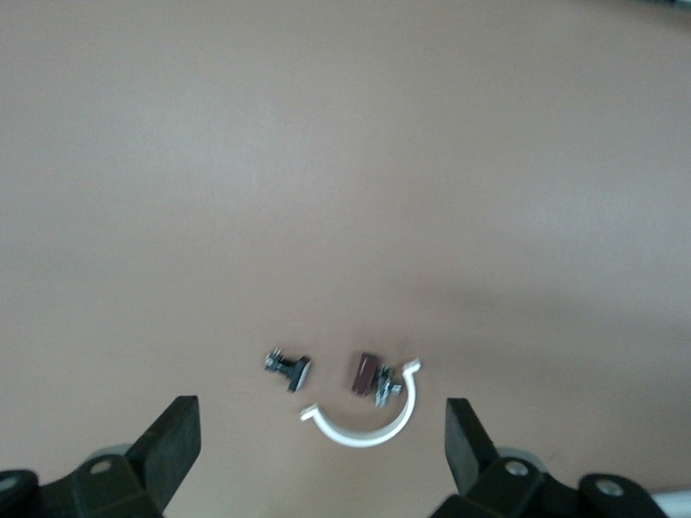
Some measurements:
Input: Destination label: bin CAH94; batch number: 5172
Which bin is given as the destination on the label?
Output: The destination is bin CAH94.
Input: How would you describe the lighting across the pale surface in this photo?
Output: The lighting is soft and diffuse, with faint reflections and gentle shadows on the surface.
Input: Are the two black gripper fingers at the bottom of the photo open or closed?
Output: The gripper fingers are open, with a wide gap between them.
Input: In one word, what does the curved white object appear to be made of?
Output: Plastic
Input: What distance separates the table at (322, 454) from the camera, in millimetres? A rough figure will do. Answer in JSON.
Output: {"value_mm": 670}
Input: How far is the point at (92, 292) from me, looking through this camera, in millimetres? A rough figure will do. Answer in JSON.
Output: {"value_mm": 647}
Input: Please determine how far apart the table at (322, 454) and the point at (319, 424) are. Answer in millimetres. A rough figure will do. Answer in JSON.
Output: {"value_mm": 64}
